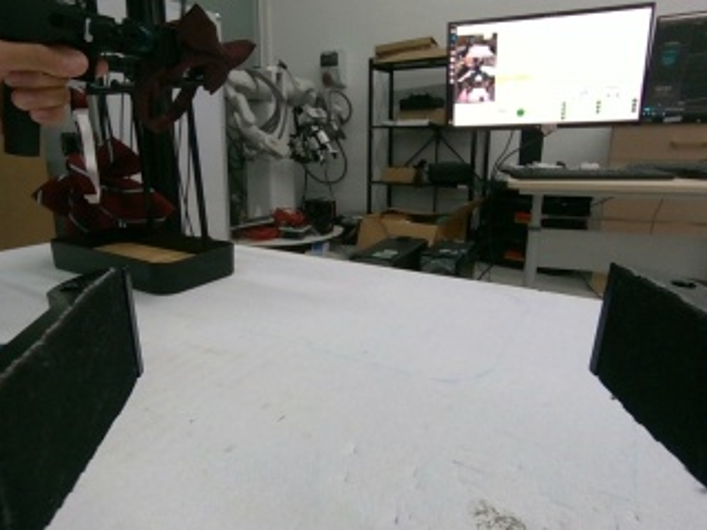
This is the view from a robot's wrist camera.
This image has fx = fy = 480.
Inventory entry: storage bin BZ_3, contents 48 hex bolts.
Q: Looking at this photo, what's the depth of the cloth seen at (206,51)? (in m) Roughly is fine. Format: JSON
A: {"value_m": 0.3}
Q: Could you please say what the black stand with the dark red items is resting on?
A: The white work surface
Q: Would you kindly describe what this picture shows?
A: A white work surface is seen between two black gripper jaws, with dark red bow-shaped fabric items on a black stand at the left, and a robot arm, shelves and computer screens in the background.
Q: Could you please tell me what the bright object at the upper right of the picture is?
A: A computer monitor
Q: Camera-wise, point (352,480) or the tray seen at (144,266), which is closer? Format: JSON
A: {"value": "point (352,480)"}
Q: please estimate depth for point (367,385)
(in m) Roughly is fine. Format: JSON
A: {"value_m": 0.3}
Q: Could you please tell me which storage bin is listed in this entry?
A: The storage bin listed is BZ_3.
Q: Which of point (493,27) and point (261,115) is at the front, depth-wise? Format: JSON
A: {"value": "point (493,27)"}
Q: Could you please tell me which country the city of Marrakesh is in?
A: Morocco
